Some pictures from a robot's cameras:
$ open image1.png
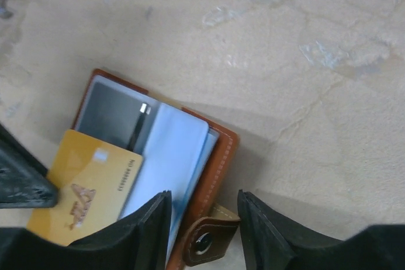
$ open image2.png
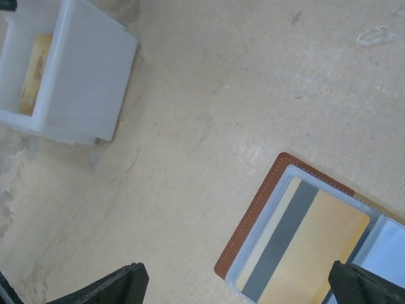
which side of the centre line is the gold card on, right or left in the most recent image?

right

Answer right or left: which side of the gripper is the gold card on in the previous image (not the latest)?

left

